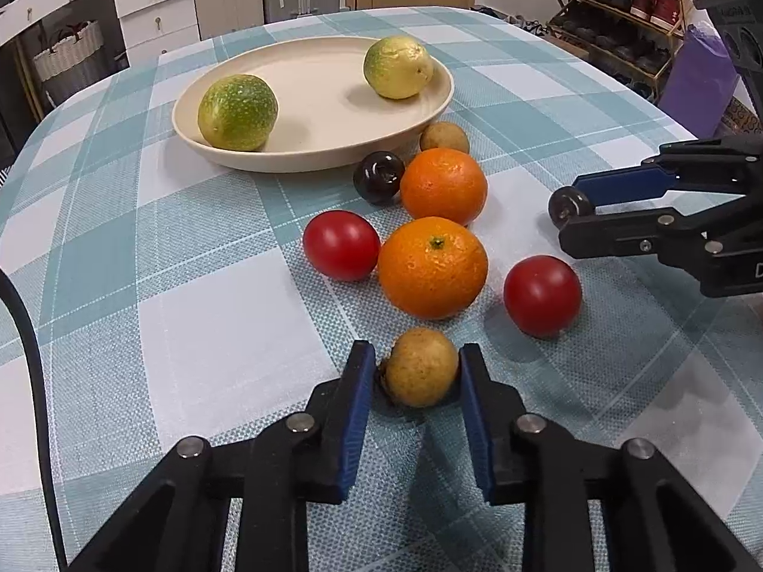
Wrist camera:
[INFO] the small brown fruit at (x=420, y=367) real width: 2.4 cm
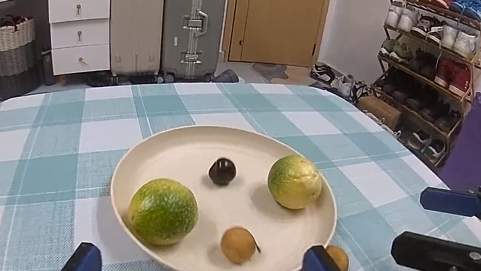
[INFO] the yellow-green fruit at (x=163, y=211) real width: 5.9 cm
